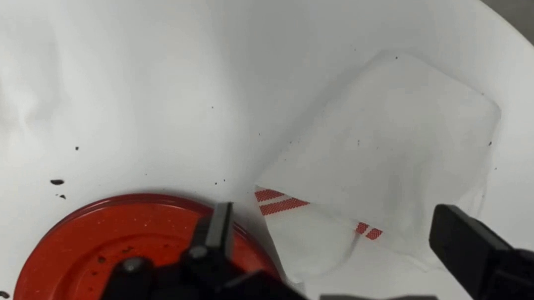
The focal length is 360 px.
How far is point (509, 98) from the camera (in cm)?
33.0
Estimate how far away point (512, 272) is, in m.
0.107
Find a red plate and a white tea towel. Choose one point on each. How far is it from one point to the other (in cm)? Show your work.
Red plate: at (126, 226), depth: about 32.8 cm
White tea towel: at (388, 157), depth: about 33.9 cm
Offset across the image: about 24.8 cm
Depth offset = 33.9 - 32.8 = 1.1 cm
Total distance = sqrt(offset across the image^2 + depth offset^2) = sqrt(24.8^2 + 1.1^2) = 24.8 cm
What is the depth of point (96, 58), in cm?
31.2
